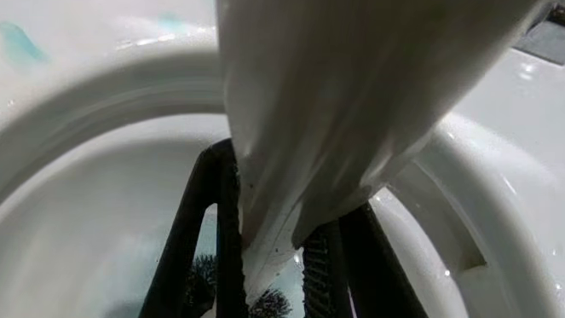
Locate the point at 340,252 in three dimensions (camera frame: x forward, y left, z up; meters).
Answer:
(0.093, -0.009, -0.016)

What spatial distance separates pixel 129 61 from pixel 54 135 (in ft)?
0.159

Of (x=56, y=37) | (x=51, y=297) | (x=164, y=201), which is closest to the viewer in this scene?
(x=56, y=37)

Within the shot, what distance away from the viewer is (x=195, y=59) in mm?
245

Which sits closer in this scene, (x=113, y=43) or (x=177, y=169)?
(x=113, y=43)

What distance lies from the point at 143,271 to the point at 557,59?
261 mm

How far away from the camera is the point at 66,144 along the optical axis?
0.252m

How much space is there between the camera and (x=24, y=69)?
0.691 ft

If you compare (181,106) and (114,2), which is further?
(181,106)

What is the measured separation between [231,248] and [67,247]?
0.755 feet

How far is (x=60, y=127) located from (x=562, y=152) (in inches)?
9.24

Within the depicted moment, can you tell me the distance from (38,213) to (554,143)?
0.258 meters

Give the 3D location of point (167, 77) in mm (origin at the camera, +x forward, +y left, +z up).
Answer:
(251, 54, 38)

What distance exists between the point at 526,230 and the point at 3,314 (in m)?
0.261

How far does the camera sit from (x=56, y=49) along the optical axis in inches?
8.56

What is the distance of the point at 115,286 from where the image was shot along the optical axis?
32.7 centimetres

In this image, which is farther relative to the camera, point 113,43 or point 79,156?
point 79,156

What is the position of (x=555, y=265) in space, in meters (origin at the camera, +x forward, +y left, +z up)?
(0.254, -0.119, -0.047)

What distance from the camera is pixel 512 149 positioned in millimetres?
269

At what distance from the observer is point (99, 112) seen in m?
0.248

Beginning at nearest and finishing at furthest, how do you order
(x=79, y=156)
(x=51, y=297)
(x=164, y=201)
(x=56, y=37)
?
(x=56, y=37) → (x=79, y=156) → (x=51, y=297) → (x=164, y=201)

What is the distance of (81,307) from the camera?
0.310 meters

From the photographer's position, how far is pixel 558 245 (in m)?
0.258
